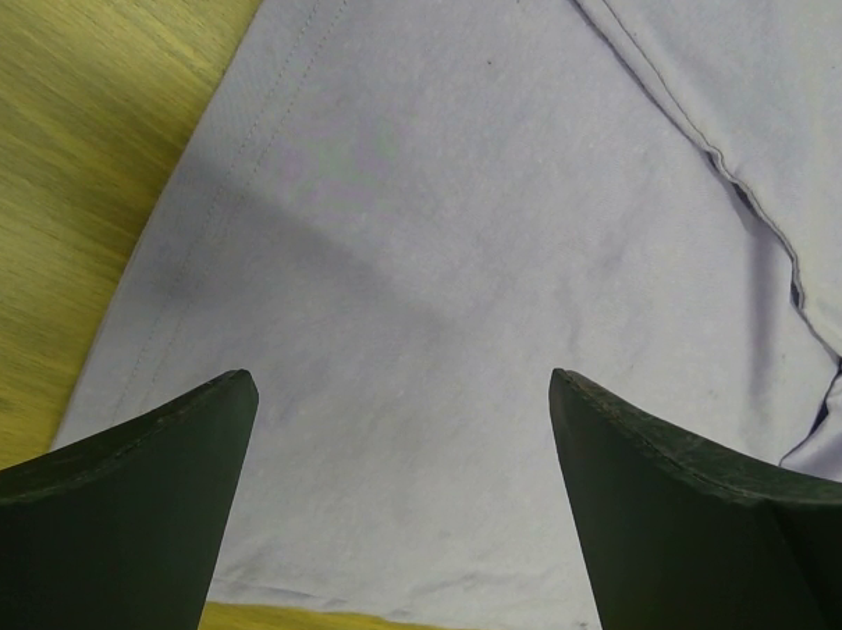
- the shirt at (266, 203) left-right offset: left: 4.4cm
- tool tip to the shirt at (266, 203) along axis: 5.7cm
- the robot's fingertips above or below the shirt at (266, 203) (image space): below
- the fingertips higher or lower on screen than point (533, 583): higher
